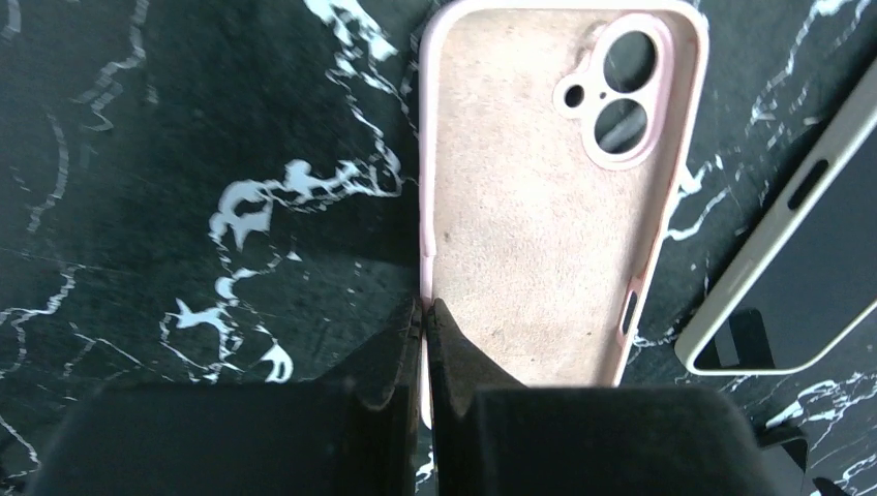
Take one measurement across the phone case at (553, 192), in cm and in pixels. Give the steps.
Actual span: about 8.3 cm
Opposite edges: (420, 191), (675, 194)
Span in pixels = sqrt((675 - 420)^2 + (194 - 191)^2) = 255 px
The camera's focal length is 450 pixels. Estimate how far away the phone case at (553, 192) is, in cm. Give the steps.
Distance from the camera = focal length * actual span / span in pixels = 450 * 8.3 / 255 = 14.6 cm
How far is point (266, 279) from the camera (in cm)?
15.9
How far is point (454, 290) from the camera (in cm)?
16.0
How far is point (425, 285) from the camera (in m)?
0.147
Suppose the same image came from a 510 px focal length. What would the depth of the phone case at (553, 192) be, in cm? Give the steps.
Distance from the camera = focal length * actual span / span in pixels = 510 * 8.3 / 255 = 16.6 cm
